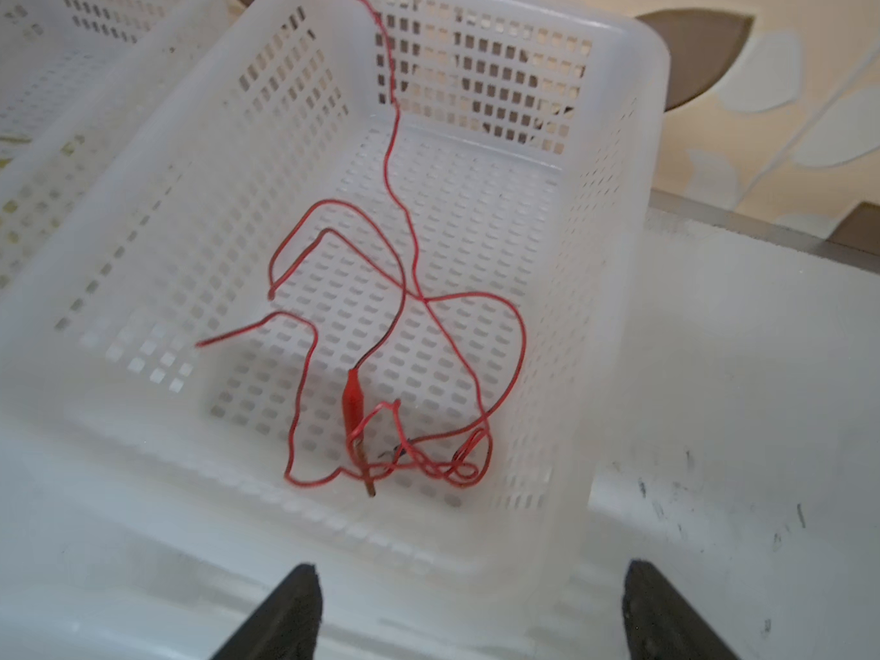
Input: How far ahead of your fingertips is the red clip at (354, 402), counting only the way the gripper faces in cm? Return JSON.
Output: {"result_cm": 16.8}
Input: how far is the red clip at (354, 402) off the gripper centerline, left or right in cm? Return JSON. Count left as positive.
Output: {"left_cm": 7.1}
